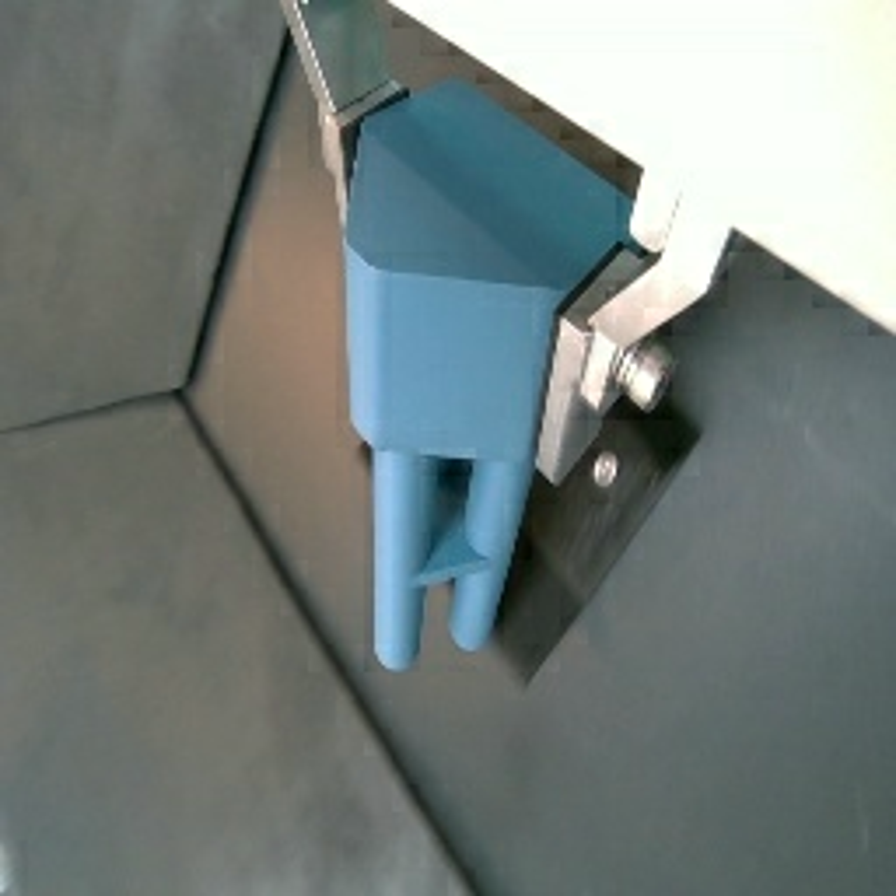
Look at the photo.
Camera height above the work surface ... 24.4 cm
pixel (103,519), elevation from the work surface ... 6.1 cm
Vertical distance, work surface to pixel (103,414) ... 3.8 cm
